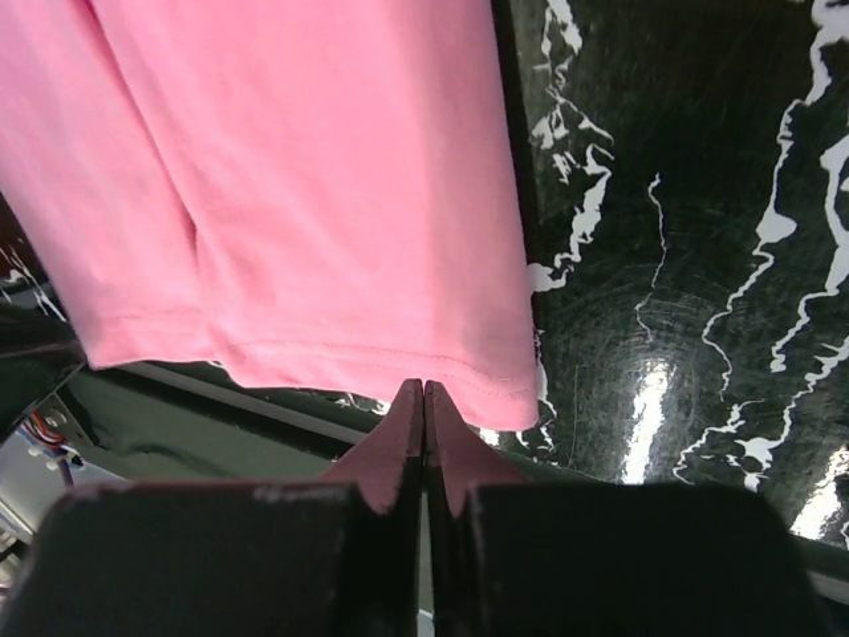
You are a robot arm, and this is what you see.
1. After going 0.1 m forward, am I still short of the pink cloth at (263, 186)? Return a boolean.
false
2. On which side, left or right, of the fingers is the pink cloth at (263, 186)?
I'm going with left.
